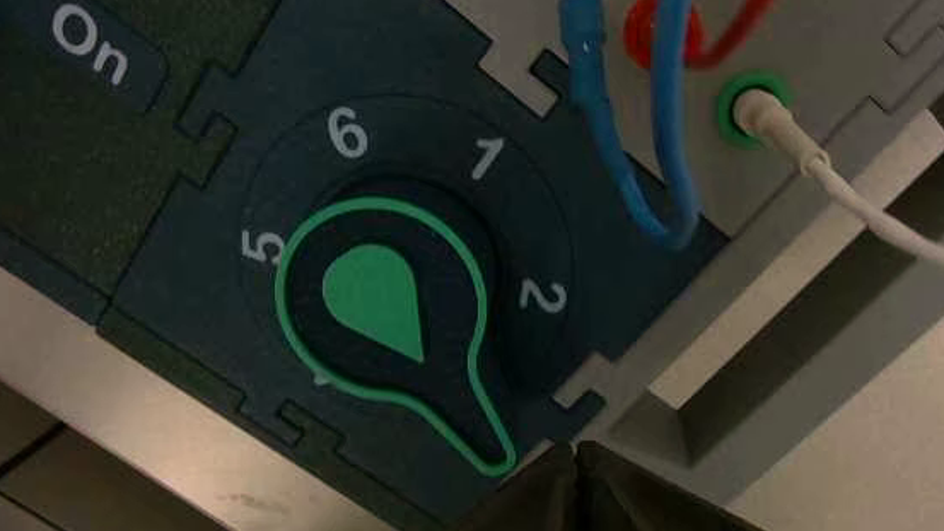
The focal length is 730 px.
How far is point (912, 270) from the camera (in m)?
0.15
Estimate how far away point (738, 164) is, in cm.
14.5
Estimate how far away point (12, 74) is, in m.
0.15
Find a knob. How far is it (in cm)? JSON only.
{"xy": [383, 316], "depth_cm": 14.1}
